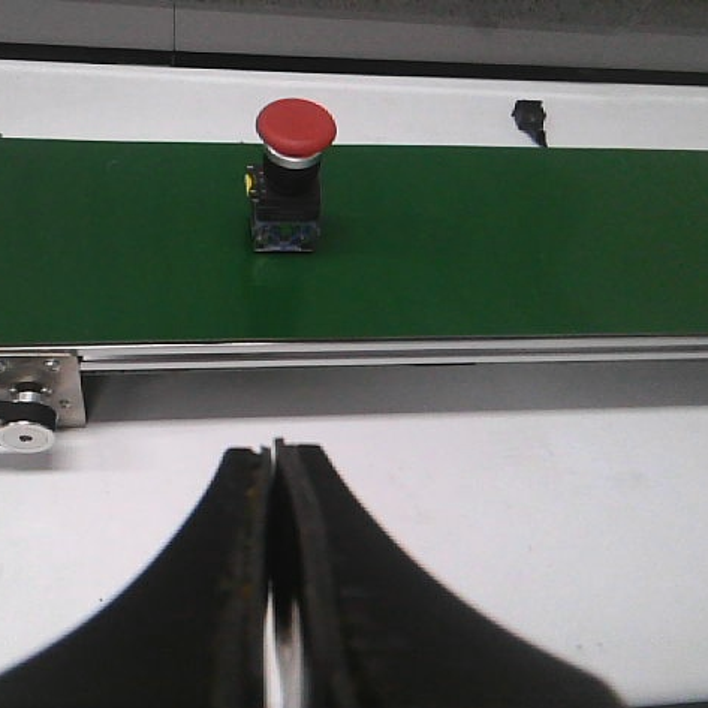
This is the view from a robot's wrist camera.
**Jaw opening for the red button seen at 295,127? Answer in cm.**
3.7

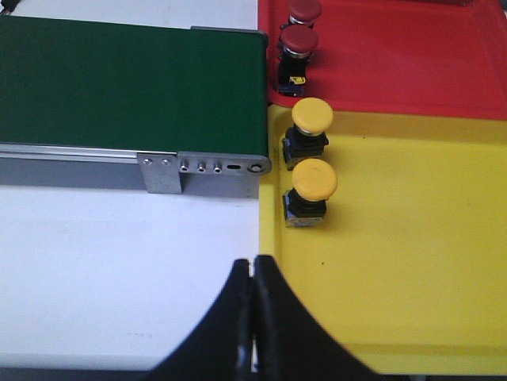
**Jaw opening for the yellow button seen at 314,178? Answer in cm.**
3.6

